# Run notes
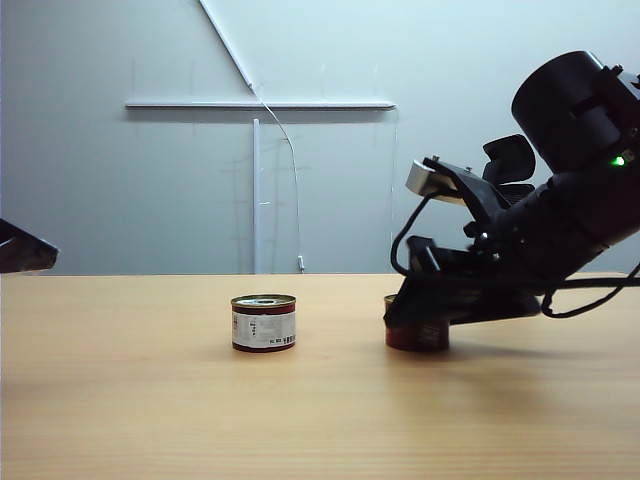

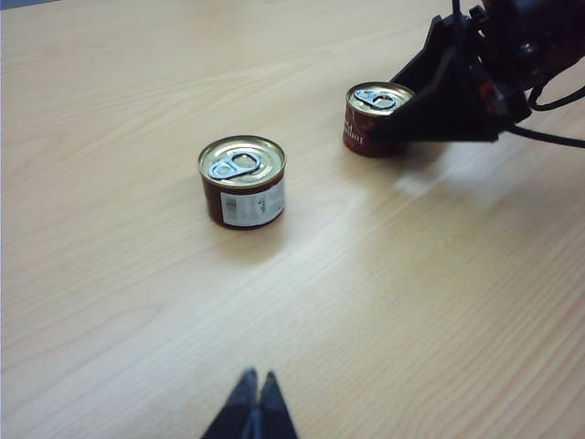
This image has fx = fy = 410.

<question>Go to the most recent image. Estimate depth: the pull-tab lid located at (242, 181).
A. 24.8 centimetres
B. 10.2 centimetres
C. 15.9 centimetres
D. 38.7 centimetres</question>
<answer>A.</answer>
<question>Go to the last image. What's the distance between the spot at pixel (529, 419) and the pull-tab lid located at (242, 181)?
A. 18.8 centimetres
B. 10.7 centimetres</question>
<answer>A.</answer>
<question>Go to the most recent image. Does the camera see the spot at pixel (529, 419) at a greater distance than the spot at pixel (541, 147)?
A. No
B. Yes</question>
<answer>A.</answer>
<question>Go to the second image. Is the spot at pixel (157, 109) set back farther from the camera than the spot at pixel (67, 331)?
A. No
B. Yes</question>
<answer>B.</answer>
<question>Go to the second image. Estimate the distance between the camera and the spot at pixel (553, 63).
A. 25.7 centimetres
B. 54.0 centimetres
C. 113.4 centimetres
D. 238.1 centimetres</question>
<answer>A.</answer>
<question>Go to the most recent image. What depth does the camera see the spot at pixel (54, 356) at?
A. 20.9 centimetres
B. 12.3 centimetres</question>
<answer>A.</answer>
